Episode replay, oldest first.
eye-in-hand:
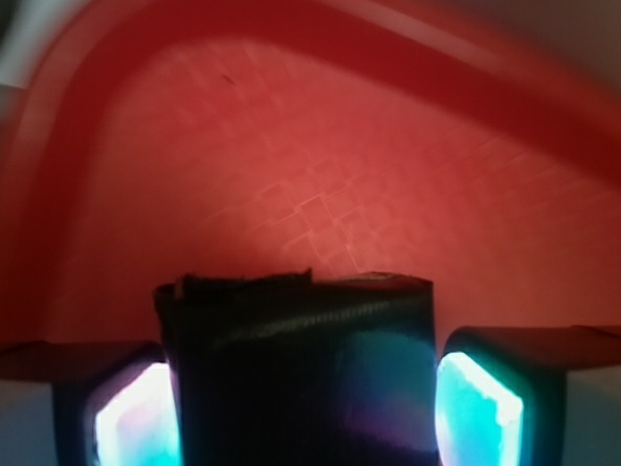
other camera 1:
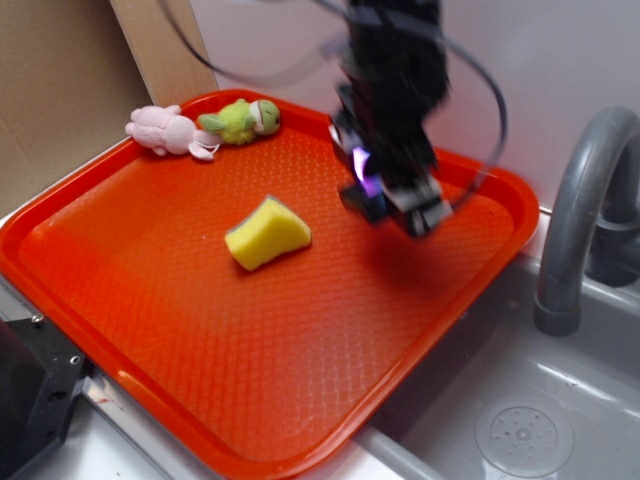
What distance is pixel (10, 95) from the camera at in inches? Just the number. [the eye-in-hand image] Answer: 4.0
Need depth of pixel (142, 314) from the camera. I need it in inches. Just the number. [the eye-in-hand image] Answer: 4.0
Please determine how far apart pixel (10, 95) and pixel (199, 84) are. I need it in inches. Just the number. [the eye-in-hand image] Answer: 2.5
